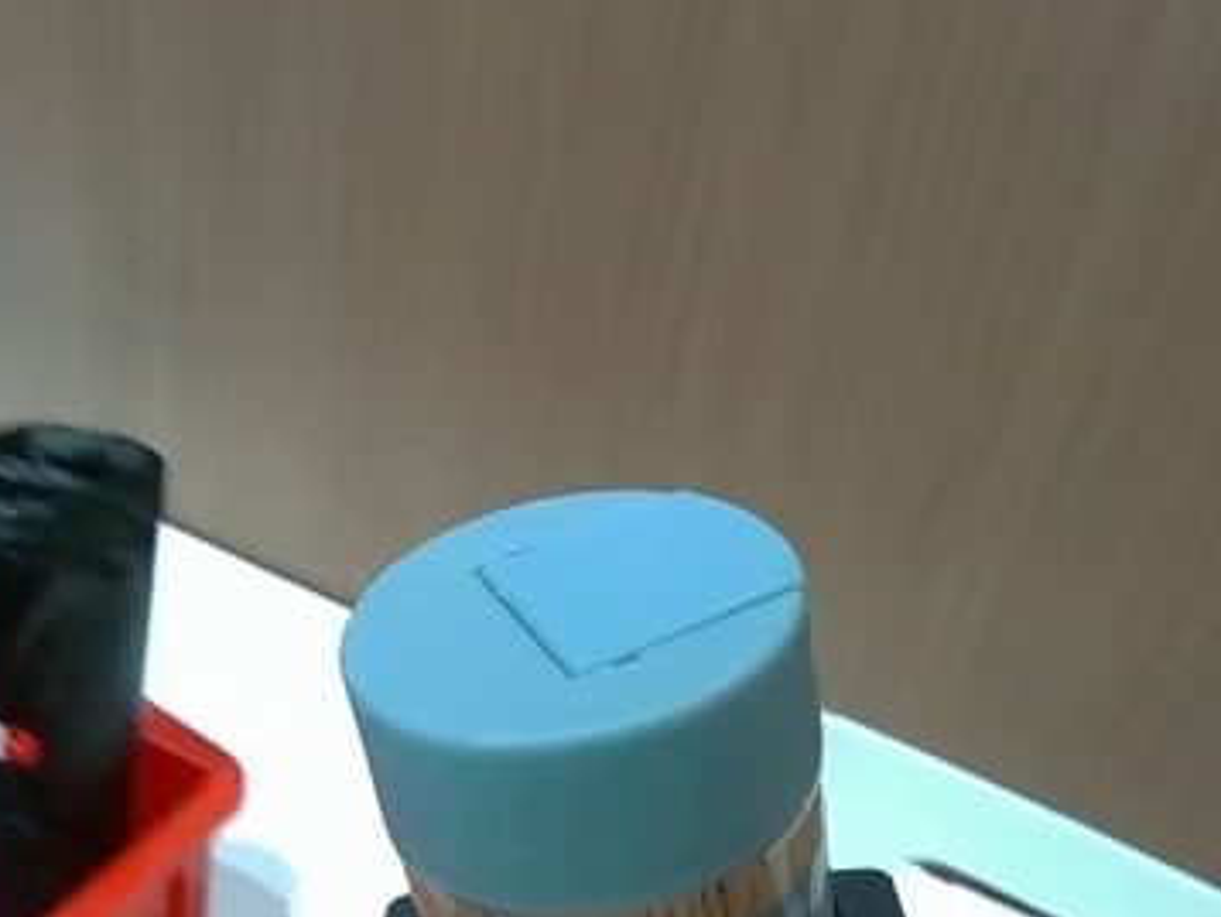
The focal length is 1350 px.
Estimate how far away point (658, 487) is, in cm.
47.9
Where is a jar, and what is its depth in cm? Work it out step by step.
Position in the image: (576, 672)
Edges: (406, 865), (823, 840)
Apparent size = √((823 - 406)² + (865 - 840)²) = 418 px
Real size ≈ 4.0 cm
Distance = focal length · real size / apparent size = 1350 · 4.0 / 418 = 12.9 cm
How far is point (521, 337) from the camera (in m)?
0.476
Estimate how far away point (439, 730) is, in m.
0.115
